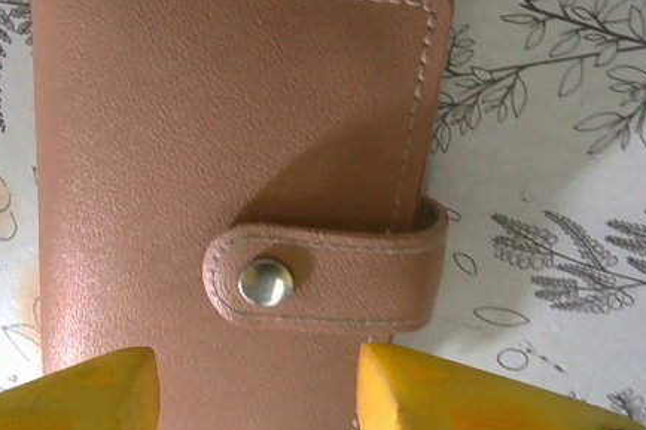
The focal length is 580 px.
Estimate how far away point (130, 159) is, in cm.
10.2
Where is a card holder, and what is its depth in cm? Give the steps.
Location: (218, 124)
Opposite edges: (40, 208), (447, 219)
Size in the image = sqrt((447 - 40)**2 + (219 - 208)**2) = 407 px
Real size ~ 7.6 cm
Depth = focal length * real size / size in the image = 580 * 7.6 / 407 = 10.8 cm
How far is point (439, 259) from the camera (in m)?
0.106
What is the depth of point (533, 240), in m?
0.120
